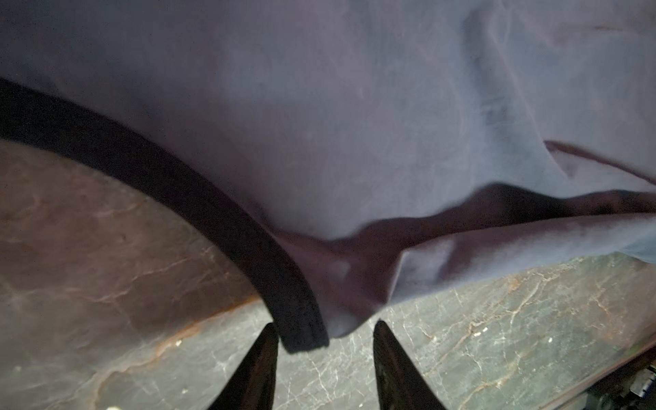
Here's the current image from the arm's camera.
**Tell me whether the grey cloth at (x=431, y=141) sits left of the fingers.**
nope

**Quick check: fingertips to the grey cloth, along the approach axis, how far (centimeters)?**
5.5cm

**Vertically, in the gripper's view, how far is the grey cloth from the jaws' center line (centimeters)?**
6.1cm up

